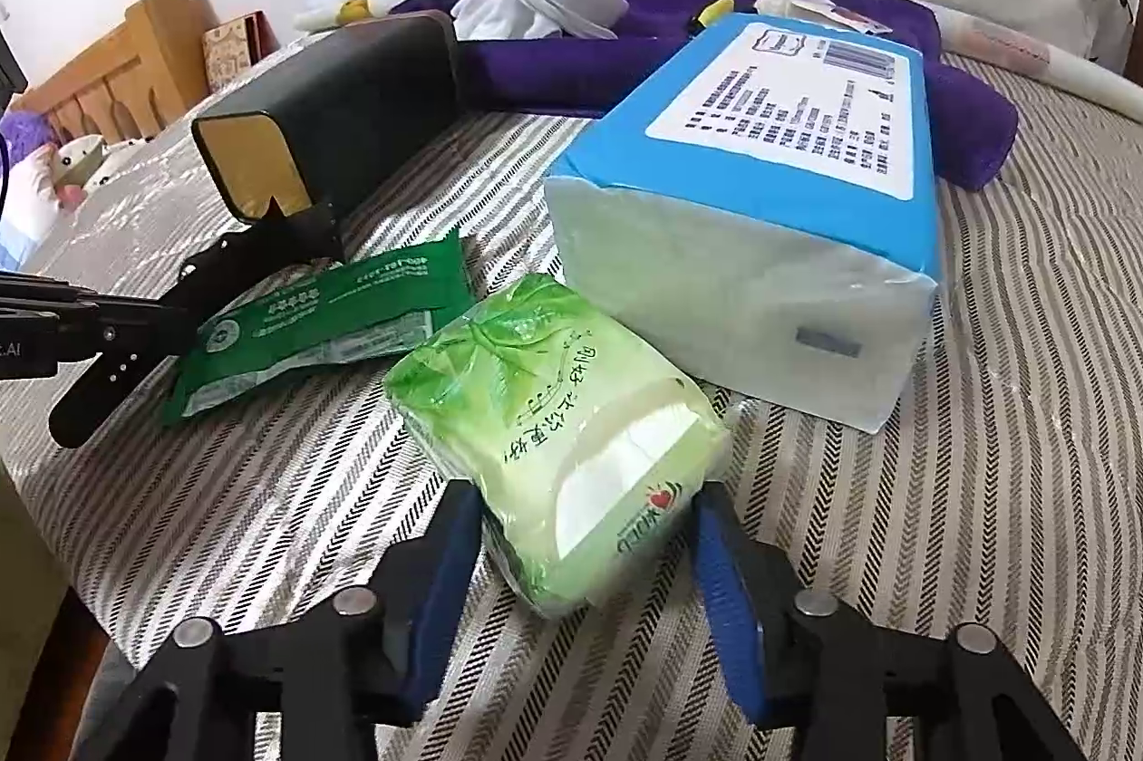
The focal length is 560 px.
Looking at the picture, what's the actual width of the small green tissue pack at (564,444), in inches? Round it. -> Approx. 2 inches.
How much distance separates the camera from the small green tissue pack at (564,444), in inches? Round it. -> Approx. 5 inches.
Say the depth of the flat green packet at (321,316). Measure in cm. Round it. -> Approx. 18 centimetres.
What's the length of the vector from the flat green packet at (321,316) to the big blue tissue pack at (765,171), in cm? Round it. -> Approx. 15 centimetres.
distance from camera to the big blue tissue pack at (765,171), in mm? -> Approx. 110 millimetres.
